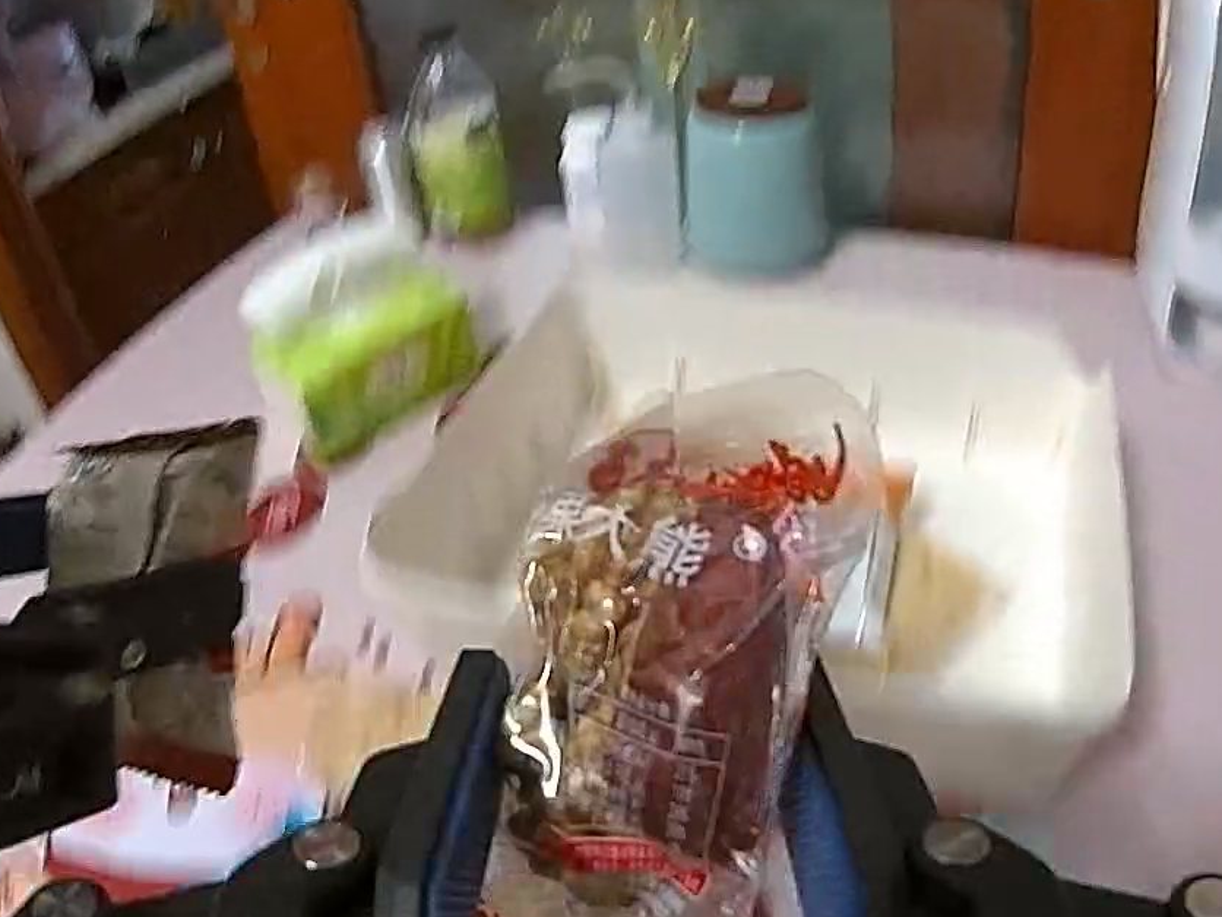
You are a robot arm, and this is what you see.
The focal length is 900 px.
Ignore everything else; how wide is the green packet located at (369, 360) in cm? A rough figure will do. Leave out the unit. 9
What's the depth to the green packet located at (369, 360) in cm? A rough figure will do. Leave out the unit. 55
